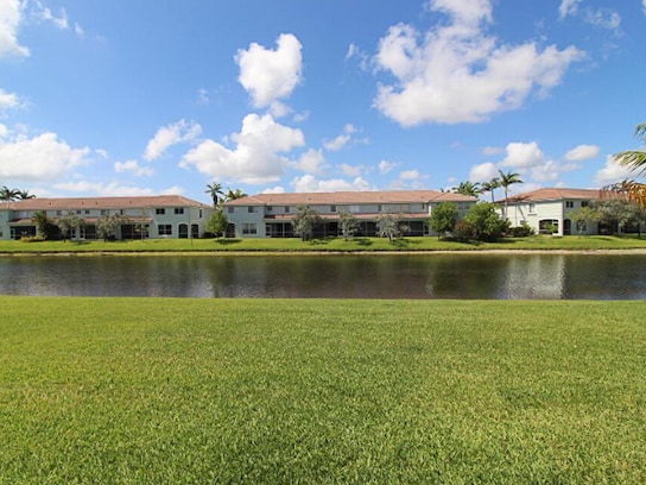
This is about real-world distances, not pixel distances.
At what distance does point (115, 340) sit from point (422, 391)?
5302mm

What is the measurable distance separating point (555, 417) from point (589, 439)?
403 millimetres

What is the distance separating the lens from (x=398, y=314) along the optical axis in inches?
363

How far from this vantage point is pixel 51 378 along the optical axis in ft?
15.8

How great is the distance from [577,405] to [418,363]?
191 cm

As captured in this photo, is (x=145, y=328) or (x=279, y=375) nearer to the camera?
(x=279, y=375)

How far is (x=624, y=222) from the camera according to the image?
2054 inches

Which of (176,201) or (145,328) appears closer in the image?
(145,328)

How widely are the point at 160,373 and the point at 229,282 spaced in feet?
61.4

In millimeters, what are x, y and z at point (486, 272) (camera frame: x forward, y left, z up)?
(26831, -11328, -2129)

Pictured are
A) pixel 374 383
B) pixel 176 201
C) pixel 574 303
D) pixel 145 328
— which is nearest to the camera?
pixel 374 383

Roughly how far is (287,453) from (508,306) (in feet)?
31.1

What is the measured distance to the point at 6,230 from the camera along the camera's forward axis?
191 ft

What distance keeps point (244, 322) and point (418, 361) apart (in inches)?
159

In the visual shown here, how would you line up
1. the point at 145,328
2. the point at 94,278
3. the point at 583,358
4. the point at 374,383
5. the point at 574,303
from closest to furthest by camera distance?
the point at 374,383 → the point at 583,358 → the point at 145,328 → the point at 574,303 → the point at 94,278

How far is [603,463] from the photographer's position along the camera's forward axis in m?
3.27

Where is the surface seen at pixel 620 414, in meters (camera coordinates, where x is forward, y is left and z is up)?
(4.06, -3.09, -1.79)

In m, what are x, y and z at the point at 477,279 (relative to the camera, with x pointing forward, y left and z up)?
(23.51, -9.43, -2.30)

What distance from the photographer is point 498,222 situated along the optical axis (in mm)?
49608

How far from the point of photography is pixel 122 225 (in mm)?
57050

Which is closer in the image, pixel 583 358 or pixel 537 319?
pixel 583 358

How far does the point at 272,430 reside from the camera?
366 centimetres

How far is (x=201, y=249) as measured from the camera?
46494 mm
